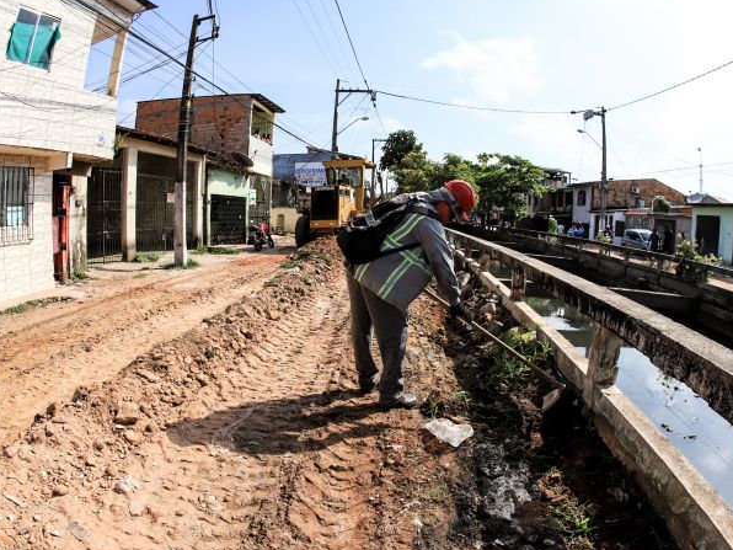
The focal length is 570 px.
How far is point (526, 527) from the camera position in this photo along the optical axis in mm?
2832

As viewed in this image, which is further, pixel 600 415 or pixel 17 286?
pixel 17 286

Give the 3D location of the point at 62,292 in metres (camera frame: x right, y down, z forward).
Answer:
(-5.67, 0.33, 10.64)

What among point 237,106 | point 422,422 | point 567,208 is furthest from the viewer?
point 567,208

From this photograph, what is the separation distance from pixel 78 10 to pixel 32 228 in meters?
4.11

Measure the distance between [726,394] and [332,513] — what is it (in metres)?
1.98

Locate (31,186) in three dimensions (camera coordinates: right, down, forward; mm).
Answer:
(-6045, -1590, 10370)

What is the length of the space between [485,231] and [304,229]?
951 centimetres

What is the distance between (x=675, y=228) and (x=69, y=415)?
32.7 meters

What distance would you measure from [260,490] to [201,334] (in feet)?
8.69

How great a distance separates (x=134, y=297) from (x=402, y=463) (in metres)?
7.89

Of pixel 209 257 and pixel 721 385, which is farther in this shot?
pixel 209 257

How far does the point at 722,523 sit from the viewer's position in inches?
79.5

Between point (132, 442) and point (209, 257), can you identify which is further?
point (209, 257)

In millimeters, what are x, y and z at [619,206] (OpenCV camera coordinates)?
(18793, -5094, 42501)

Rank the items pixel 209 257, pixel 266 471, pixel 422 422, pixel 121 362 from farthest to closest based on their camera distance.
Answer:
pixel 209 257
pixel 121 362
pixel 422 422
pixel 266 471

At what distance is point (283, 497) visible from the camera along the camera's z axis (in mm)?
3114

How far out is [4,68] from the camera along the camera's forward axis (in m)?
9.01

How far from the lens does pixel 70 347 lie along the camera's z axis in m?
6.45

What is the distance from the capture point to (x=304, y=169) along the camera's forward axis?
147 ft

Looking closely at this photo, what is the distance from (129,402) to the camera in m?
3.86

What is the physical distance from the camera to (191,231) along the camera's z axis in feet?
68.7

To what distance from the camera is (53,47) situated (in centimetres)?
1014
